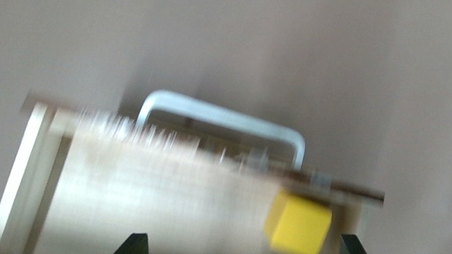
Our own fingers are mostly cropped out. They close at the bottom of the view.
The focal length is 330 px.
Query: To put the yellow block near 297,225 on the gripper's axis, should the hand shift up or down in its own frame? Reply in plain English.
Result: In the tool frame, pointing straight at the yellow block near 297,225 requires the gripper to move down.
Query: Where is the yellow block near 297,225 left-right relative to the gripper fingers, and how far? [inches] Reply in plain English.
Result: To be in line with the yellow block near 297,225, the fingertips should slide 1.8 inches to the right.
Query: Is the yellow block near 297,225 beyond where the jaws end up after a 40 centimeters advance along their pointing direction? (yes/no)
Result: No.
